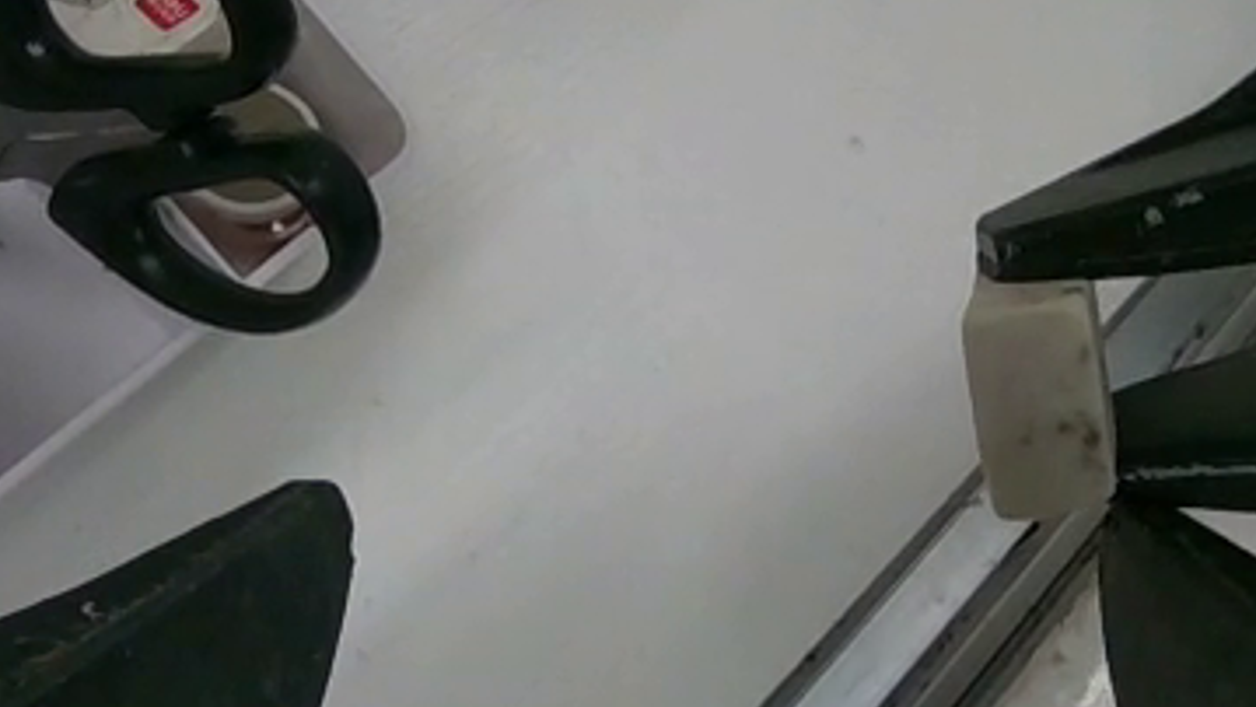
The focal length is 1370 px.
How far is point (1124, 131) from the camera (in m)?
0.423
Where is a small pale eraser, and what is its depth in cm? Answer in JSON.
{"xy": [1033, 337], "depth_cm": 12.5}
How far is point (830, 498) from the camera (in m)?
0.361
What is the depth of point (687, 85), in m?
0.351
